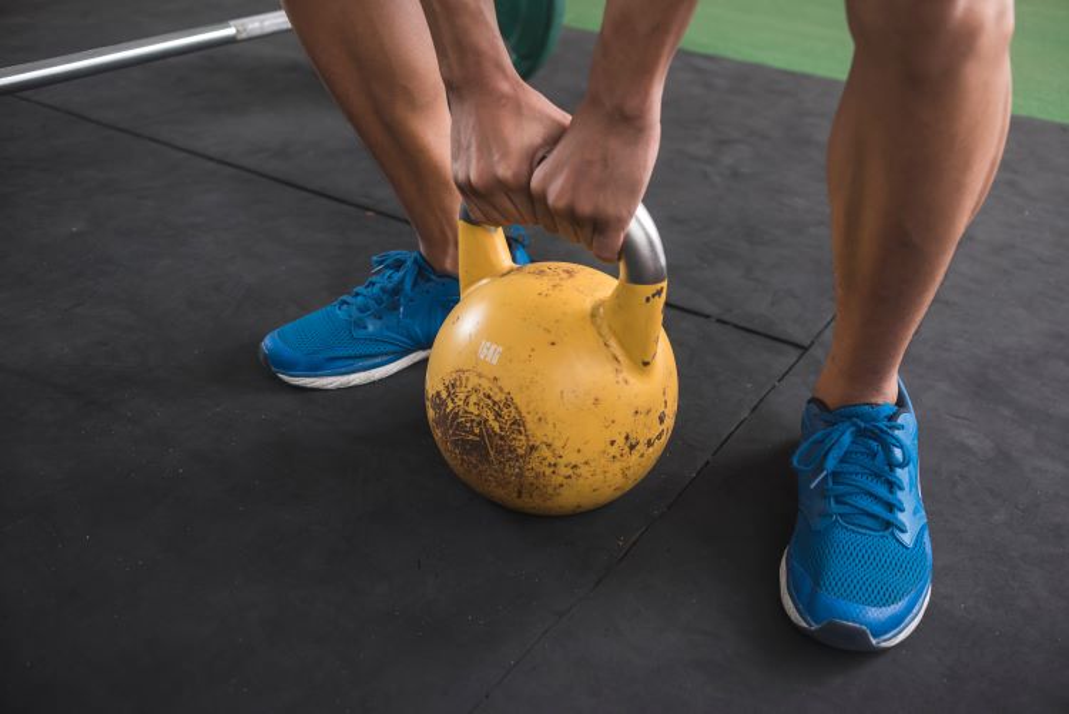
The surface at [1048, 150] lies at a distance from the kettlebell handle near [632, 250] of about 1.24m.
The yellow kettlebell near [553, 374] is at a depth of 1.10m.
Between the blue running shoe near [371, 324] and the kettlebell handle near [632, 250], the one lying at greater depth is the blue running shoe.
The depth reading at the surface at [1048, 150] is 2.05m.
